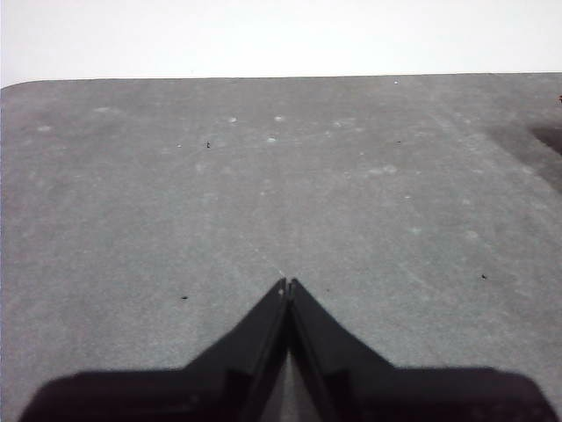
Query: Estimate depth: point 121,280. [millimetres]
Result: The depth is 288 mm.
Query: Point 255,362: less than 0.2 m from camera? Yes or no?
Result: Yes
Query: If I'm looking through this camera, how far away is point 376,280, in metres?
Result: Depth: 0.291 m.
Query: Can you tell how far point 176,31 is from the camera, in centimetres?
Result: 64.8 cm.
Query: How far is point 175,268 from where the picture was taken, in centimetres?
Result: 29.8 cm or so.
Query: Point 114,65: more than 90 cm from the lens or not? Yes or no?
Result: No
